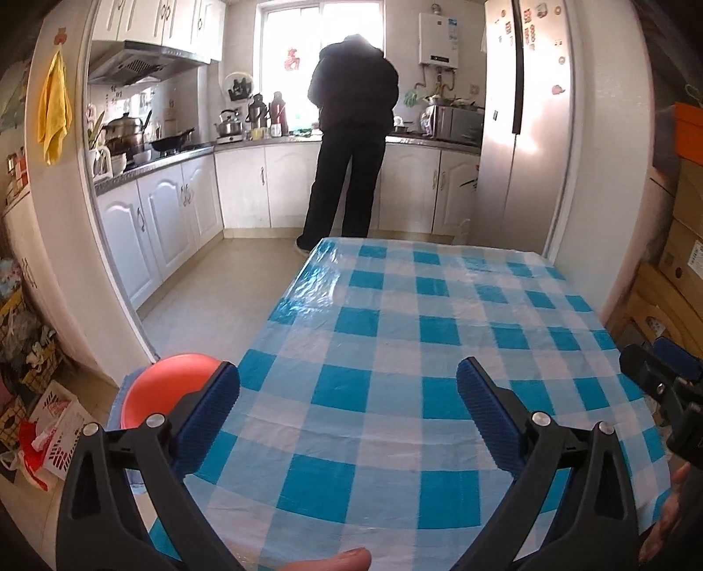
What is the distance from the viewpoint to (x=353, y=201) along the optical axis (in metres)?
1.658

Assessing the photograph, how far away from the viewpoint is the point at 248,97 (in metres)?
1.788

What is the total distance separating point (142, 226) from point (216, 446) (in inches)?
56.05

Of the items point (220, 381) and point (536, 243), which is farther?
point (536, 243)

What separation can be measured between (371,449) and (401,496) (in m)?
0.055

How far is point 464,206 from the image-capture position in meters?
1.770

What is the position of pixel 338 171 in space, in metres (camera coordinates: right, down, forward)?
(-0.060, -0.701, 1.529)

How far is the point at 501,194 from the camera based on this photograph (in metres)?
1.060

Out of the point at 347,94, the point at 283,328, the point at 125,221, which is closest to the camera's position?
the point at 283,328

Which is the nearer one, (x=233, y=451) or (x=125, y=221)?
(x=233, y=451)

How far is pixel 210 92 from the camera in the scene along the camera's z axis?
5.537 ft

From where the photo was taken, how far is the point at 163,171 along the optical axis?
3.920 ft

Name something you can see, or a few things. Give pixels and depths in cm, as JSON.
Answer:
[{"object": "checked table", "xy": [387, 352], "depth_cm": 31.7}]

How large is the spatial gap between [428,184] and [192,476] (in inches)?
75.75

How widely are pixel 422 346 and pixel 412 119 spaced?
7.175 ft

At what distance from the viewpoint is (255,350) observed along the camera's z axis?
0.312m

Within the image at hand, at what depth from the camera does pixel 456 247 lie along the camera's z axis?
0.590 m

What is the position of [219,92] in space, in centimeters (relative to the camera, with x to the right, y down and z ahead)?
(-112.5, -170.4, 171.3)
